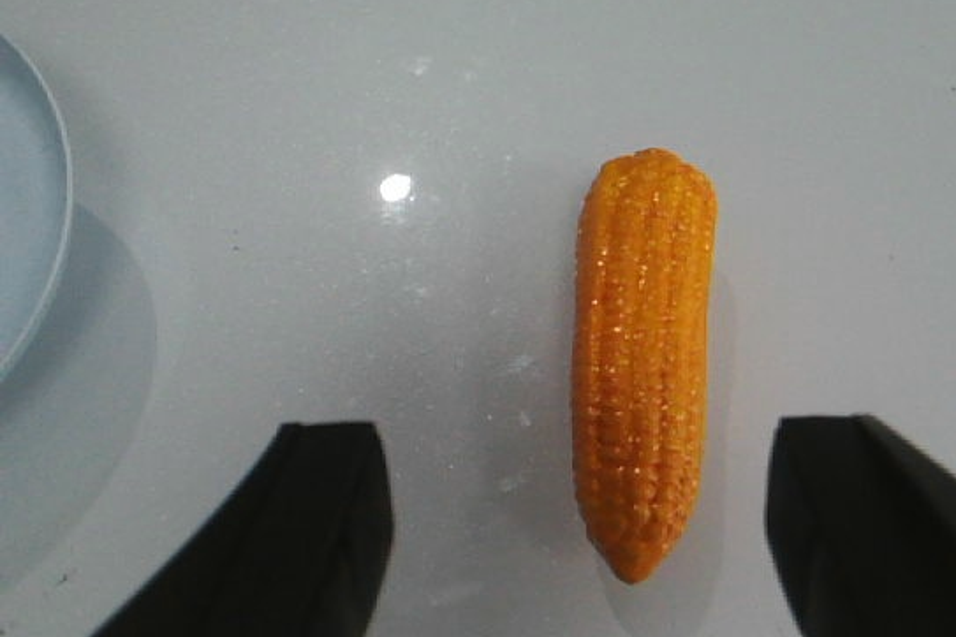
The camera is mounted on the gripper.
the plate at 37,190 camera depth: 0.329 meters.
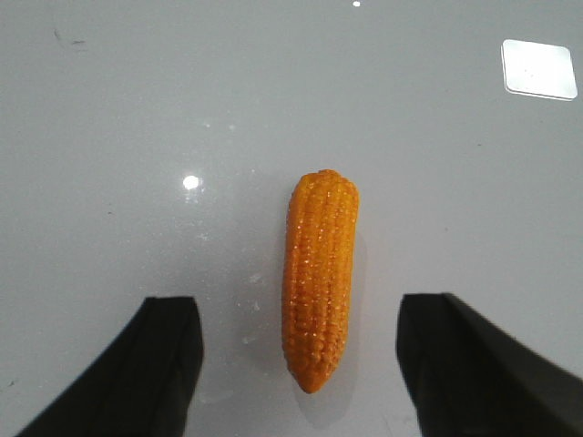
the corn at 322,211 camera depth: 0.279 meters.
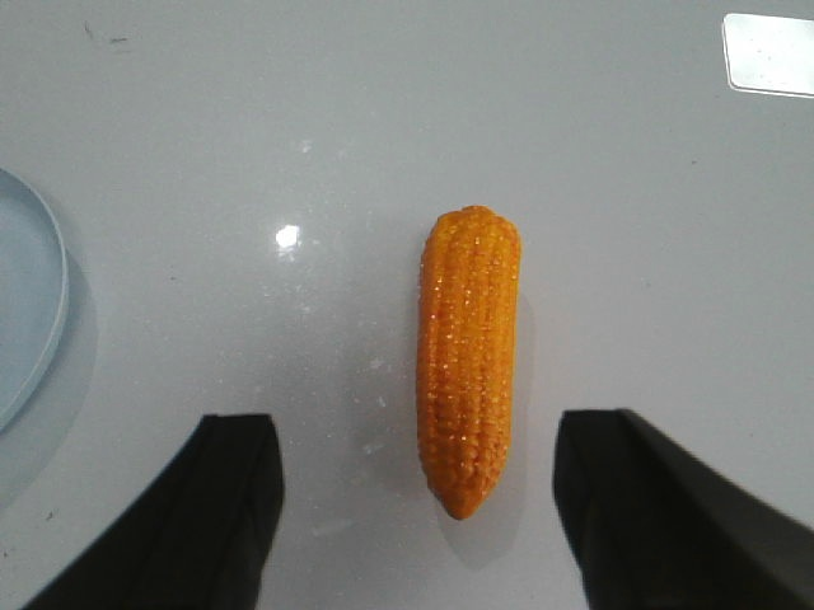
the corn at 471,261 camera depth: 0.275 meters.
